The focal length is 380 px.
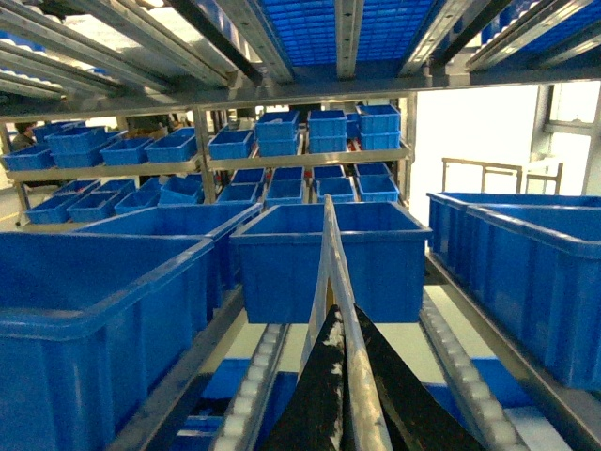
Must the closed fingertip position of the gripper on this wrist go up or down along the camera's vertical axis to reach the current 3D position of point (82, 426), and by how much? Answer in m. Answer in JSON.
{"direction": "down", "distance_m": 0.154}

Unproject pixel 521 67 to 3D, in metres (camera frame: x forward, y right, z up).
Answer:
(0.909, 0.512, 0.403)

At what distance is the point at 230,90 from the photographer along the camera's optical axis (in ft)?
3.044

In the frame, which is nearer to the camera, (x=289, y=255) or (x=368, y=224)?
(x=289, y=255)

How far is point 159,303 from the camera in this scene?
1.533 ft

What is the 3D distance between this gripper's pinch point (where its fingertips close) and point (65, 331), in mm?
300

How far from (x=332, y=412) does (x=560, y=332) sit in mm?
485

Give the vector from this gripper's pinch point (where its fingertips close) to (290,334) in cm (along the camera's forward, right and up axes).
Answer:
(63.0, -4.6, -17.2)

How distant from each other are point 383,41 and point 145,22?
45.2 centimetres

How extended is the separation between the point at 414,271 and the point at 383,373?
0.629 metres

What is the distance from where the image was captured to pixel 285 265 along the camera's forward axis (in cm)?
66.6

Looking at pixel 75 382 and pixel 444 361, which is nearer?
pixel 75 382

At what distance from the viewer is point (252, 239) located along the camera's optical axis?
0.655m

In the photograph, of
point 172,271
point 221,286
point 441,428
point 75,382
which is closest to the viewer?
point 441,428

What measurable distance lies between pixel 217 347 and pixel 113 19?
49.8 centimetres

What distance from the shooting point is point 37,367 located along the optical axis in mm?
321

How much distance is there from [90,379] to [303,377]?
1.169 ft

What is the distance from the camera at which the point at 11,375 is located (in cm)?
32.6

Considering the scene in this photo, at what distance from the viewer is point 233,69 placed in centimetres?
88.6

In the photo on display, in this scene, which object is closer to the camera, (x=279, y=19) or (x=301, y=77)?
(x=279, y=19)

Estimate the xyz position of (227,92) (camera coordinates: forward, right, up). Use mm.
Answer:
(930, -203, 347)

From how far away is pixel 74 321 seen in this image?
1.030ft

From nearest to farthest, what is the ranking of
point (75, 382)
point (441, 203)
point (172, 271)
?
point (75, 382) < point (172, 271) < point (441, 203)

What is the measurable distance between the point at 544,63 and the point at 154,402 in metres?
1.021

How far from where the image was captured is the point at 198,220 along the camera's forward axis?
0.999 m

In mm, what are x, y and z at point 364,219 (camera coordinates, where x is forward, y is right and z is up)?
(1023, 148, 37)

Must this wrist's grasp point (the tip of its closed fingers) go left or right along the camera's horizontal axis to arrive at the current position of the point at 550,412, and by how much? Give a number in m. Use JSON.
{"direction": "right", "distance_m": 0.270}
